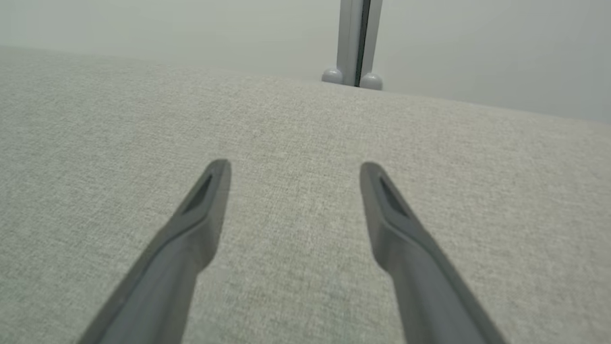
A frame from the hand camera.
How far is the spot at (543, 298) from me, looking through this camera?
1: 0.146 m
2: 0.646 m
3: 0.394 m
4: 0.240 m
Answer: 1: 0.146 m
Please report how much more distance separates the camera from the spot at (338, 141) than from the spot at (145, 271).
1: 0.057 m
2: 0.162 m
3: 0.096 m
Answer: 2: 0.162 m
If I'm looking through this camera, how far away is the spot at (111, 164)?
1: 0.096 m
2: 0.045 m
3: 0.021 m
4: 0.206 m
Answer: 4: 0.206 m
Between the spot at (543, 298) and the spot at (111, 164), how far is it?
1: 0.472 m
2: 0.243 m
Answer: 2: 0.243 m
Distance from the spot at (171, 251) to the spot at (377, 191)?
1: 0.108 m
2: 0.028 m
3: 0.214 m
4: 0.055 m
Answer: 4: 0.055 m
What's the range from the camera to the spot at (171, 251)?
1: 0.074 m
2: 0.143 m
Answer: 1: 0.074 m
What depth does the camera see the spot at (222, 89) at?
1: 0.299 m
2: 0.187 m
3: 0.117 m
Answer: 1: 0.299 m
